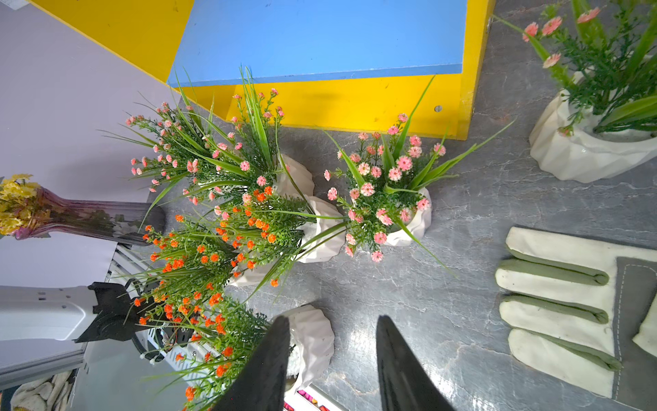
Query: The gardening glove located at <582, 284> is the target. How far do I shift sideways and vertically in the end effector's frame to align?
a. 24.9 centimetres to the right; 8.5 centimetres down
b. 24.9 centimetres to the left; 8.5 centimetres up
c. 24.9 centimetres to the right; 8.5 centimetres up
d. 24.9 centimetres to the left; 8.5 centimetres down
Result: a
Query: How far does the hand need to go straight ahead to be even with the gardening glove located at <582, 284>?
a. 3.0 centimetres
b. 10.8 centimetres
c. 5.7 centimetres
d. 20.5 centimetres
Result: b
